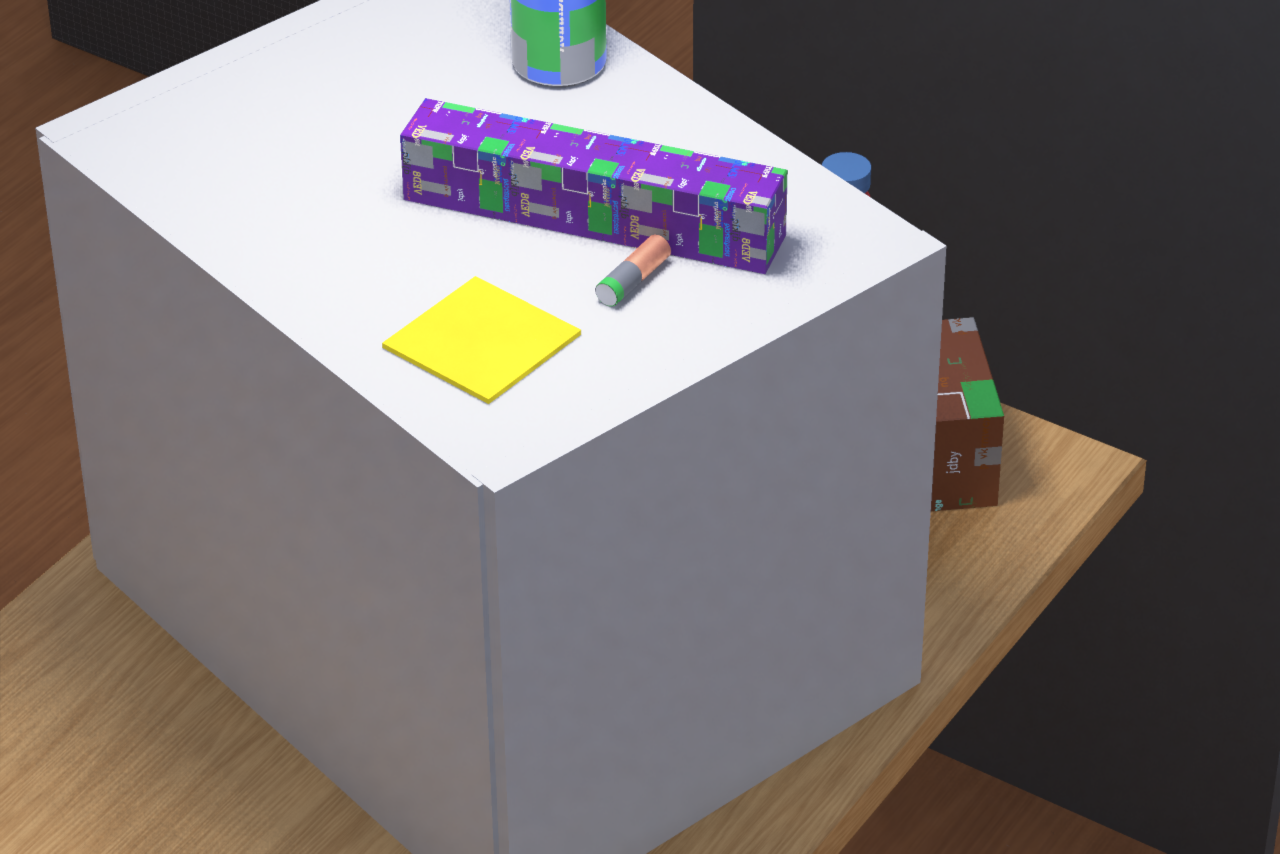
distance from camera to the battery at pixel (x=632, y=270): 1.90m
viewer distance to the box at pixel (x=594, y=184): 1.92m
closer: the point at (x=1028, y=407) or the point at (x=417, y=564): the point at (x=417, y=564)
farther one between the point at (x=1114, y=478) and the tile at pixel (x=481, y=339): the point at (x=1114, y=478)
